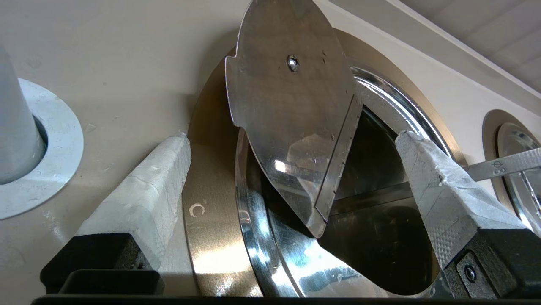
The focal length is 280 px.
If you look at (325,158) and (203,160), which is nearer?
(203,160)

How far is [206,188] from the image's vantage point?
137mm

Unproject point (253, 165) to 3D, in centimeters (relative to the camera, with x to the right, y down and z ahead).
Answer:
(-1.0, 0.5, 15.7)

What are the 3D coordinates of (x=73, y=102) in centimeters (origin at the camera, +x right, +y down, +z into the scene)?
(-8.7, -2.3, 12.0)

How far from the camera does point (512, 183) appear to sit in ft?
1.081

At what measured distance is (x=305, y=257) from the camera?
0.156 m

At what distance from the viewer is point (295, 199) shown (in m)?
0.153

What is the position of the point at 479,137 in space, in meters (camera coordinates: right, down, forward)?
(0.273, -0.024, 0.356)

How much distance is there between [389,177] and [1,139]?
234 millimetres

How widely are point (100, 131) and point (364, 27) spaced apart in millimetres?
270

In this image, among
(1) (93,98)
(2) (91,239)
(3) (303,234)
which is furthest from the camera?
(3) (303,234)

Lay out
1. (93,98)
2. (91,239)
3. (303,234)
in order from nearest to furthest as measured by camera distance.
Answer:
1. (91,239)
2. (93,98)
3. (303,234)

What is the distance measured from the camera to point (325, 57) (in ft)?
0.620

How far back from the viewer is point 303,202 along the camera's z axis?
15.8 cm

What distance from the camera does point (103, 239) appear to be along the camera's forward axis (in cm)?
7.5

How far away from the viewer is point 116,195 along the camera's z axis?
89 mm

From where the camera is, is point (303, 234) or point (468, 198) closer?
point (468, 198)

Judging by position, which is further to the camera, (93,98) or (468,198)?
(93,98)

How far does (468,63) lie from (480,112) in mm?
72

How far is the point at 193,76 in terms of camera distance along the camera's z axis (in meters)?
0.161

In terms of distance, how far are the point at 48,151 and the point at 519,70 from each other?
22.85 inches

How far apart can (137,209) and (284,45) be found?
0.116m

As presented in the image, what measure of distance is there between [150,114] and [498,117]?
495 millimetres
